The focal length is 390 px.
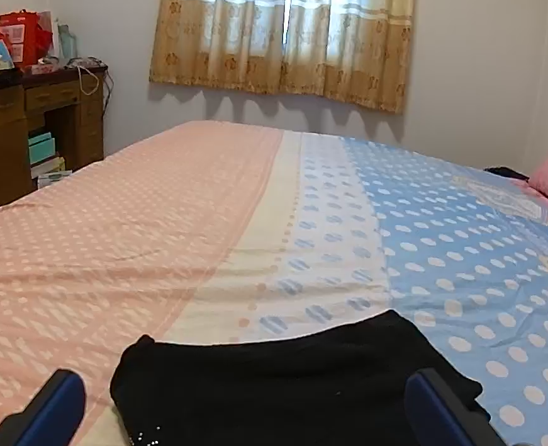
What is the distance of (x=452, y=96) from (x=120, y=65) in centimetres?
208.2

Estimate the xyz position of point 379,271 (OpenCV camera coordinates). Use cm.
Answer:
(14.8, 6.6, 52.4)

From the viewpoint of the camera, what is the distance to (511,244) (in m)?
0.715

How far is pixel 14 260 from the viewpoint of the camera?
15.27 inches

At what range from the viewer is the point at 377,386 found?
0.288 m

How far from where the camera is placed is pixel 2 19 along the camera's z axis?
1.608 m

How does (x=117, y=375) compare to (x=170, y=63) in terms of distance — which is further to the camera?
(x=170, y=63)

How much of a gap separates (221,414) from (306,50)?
2.162m

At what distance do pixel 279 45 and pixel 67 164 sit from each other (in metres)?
1.455

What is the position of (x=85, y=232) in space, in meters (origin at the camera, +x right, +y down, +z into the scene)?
(-0.260, 0.008, 0.489)

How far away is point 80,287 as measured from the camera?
37.4cm

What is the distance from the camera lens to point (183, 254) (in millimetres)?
487

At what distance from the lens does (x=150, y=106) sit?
231.7 cm

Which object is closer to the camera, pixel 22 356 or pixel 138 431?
pixel 138 431

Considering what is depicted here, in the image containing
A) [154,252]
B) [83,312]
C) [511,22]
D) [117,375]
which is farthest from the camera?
[511,22]

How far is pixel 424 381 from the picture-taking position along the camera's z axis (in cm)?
9.3

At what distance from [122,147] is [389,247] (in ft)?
7.345

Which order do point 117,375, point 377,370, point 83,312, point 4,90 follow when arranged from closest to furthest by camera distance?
1. point 117,375
2. point 377,370
3. point 83,312
4. point 4,90

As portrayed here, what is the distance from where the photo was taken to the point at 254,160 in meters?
0.983

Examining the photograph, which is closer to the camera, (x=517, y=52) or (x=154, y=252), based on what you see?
(x=154, y=252)

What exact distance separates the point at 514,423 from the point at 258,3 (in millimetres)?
2277

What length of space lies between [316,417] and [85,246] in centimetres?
36.1

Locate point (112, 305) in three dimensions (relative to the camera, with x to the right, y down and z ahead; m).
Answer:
(-0.165, 0.083, 0.364)
